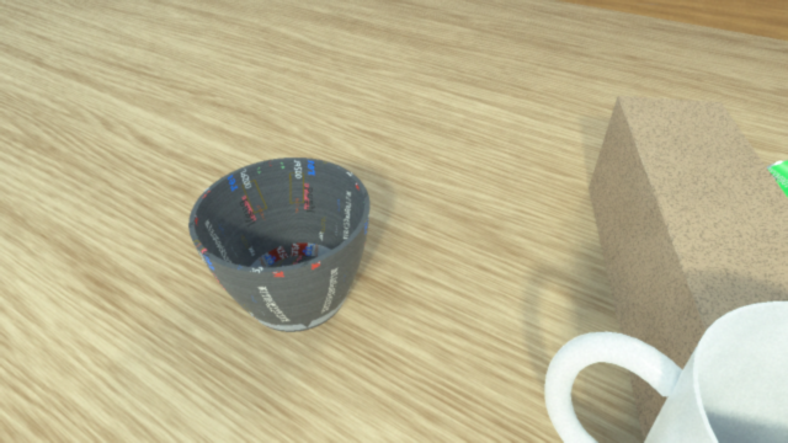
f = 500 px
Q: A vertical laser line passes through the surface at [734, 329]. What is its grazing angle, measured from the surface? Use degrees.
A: 2 deg
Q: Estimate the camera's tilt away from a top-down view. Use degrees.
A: 49 deg
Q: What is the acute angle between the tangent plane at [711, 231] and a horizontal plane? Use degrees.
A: 0 deg
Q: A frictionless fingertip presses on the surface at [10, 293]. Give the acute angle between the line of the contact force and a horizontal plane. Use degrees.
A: 90 deg
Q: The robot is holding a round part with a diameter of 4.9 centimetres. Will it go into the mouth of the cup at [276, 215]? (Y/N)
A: Y
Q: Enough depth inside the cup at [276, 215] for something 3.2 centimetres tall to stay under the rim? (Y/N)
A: Y
